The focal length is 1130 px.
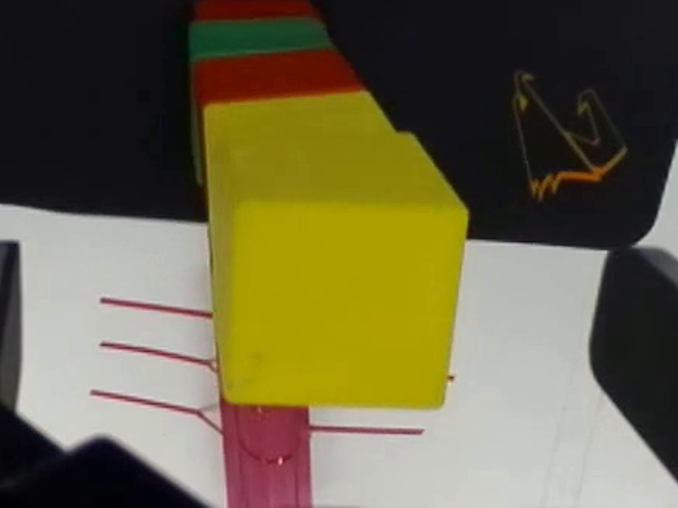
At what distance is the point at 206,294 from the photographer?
0.53 meters

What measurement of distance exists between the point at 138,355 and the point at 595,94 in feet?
0.78

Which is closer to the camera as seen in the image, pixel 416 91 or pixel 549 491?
pixel 416 91

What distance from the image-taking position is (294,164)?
0.27 m

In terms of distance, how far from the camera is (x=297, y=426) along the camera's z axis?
1.822 feet

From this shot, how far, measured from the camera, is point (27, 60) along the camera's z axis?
47.1cm

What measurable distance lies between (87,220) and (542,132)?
0.677ft

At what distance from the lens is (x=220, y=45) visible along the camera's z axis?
0.39 metres

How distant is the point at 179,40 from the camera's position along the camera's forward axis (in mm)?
477

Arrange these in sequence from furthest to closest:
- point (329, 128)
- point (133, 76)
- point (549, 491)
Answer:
1. point (549, 491)
2. point (133, 76)
3. point (329, 128)

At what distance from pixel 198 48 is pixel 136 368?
207 millimetres

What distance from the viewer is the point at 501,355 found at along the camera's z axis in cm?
56.9

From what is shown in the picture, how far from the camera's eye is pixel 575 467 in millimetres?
601

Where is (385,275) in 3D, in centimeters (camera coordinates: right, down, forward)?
(0.9, 0.4, 24.7)

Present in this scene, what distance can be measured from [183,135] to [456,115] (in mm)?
120

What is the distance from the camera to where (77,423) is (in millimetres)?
554

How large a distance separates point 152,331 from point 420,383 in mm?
298

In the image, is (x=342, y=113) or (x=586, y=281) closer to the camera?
(x=342, y=113)

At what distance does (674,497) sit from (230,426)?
22.5 cm

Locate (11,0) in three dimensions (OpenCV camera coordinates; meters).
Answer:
(-0.138, -0.107, 0.458)

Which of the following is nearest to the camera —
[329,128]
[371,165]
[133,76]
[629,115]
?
[371,165]

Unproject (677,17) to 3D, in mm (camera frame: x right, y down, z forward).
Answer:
(140, -101, 510)
